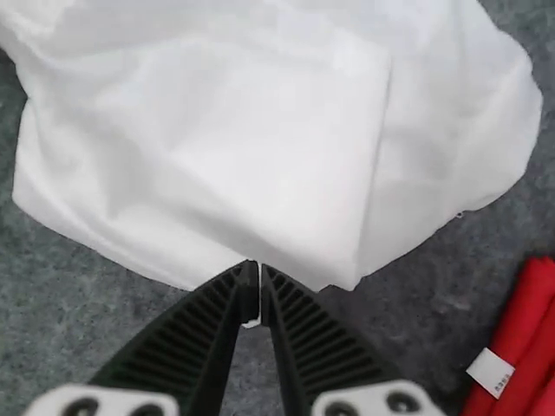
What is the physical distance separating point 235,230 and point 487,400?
0.416ft

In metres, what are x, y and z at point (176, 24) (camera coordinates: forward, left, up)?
(0.145, 0.040, 0.068)

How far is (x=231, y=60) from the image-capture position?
5.71 inches

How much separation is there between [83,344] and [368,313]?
0.393 feet

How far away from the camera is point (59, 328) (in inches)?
5.97

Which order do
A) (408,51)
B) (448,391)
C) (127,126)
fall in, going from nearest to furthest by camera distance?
1. (127,126)
2. (408,51)
3. (448,391)

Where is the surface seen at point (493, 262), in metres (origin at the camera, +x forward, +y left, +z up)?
(0.188, -0.099, -0.026)

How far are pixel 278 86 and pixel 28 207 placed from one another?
10.1 centimetres

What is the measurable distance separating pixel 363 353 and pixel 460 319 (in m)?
0.12

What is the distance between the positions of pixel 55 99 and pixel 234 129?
63 millimetres

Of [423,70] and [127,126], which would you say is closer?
[127,126]

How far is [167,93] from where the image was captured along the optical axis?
0.14m

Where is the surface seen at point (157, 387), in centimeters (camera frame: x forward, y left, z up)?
(7.8, 2.6, -3.6)

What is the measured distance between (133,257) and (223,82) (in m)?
0.07

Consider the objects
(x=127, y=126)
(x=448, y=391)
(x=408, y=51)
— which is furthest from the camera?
(x=448, y=391)

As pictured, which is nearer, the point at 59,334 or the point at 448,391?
the point at 59,334

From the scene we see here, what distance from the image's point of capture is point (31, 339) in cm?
15.0

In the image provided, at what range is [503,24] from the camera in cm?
17.4

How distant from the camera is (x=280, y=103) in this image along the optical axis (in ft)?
0.47

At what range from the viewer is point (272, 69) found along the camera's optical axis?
0.15m

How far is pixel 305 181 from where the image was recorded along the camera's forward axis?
0.14 metres

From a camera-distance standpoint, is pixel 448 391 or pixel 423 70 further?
pixel 448 391

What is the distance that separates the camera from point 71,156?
137 millimetres
